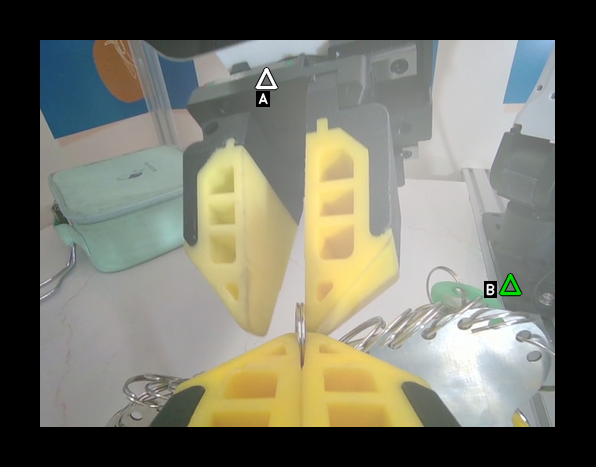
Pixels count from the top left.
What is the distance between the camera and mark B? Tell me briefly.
Measured from the camera, mark B is 0.340 m away.
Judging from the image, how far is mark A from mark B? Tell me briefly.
From mark A to mark B it is 0.349 m.
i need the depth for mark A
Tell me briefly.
The camera sees mark A at a depth of 0.115 m.
